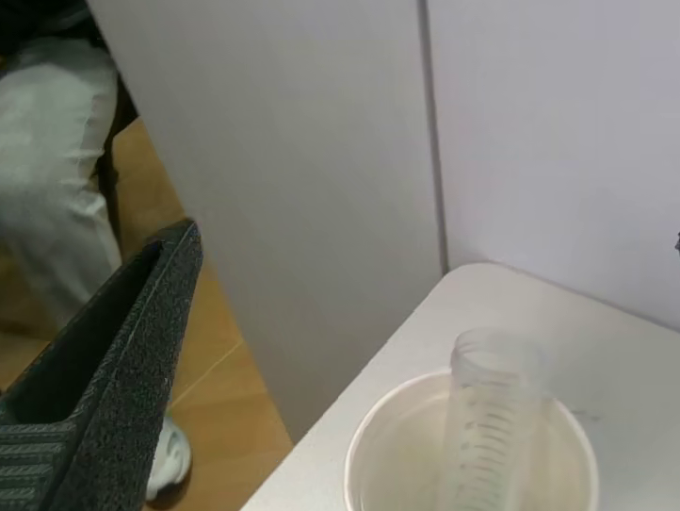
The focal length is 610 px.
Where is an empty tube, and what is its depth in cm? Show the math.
Location: (488, 447)
Edge pixels: (446, 451), (528, 460)
Span in pixels = √((528 − 446)² + (460 − 451)²) = 82 px
True span ≈ 2.9 cm
Distance = focal length × true span / span in pixels = 610 × 2.9 / 82 = 21.6 cm
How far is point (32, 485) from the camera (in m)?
0.066
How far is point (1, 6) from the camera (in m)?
0.972
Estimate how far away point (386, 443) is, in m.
0.222
